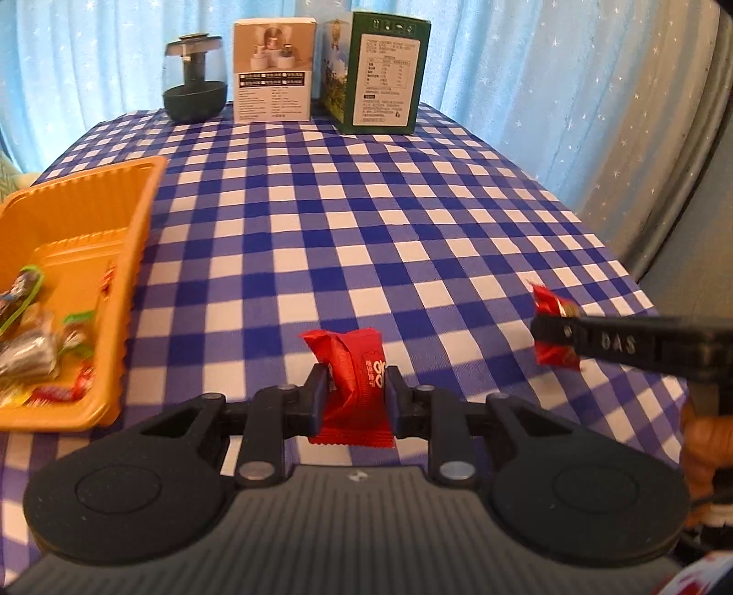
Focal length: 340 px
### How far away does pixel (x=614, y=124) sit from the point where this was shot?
That's 0.776 m.

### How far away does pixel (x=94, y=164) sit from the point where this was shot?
That's 0.399 m.

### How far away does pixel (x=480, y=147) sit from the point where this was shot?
That's 0.547 m.

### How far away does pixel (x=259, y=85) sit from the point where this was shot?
That's 0.488 m.

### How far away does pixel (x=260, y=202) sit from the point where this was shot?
That's 0.353 m.

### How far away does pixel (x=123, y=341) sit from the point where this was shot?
That's 0.207 m.

